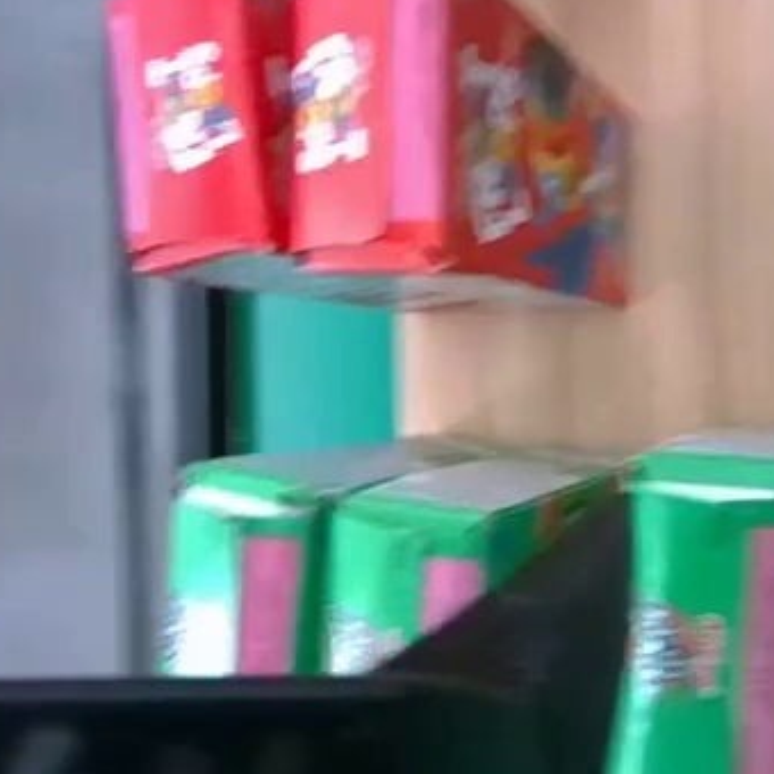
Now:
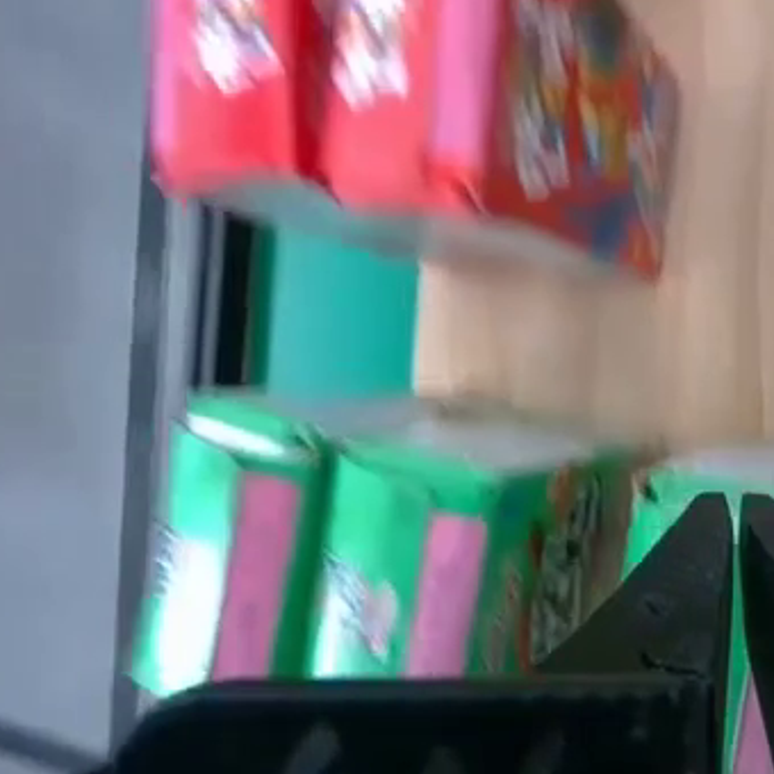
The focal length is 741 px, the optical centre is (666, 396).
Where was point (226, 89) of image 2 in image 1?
[192, 173]
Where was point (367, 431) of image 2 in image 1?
[358, 486]
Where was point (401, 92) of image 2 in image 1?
[361, 161]
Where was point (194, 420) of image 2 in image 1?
[189, 490]
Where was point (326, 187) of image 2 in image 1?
[297, 257]
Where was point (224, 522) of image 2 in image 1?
[229, 587]
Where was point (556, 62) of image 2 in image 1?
[506, 117]
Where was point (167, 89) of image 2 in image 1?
[134, 178]
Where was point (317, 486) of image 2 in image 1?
[315, 543]
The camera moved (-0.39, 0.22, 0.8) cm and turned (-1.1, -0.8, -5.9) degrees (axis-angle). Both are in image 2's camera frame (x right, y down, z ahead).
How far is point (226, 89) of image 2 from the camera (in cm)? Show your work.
Same point in image 1: (192, 173)
Lens distortion: small
Without the rotation = (192, 173) rotated by (1.1, 0.8, 5.9) degrees = (229, 112)
Parallax in y = 112 - 89 = 23 px
Pixels from centre = 112 - 396 = -284 px
Depth = (focal length * move down - pixels from centre * move ahead) / parallax = (741 * 0.22 - (-284) * 0.8) / 23 = (163.02 - (-227.2)) / 23 = 390.22 / 23 = 17.0 cm
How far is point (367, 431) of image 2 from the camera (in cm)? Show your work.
Same point in image 1: (358, 486)
Lens distortion: small
Without the rotation = (358, 486) rotated by (1.1, 0.8, 5.9) degrees = (364, 440)
Parallax in y = 440 - 431 = 9 px, too small to triangulate
Depth: about 17.8 cm
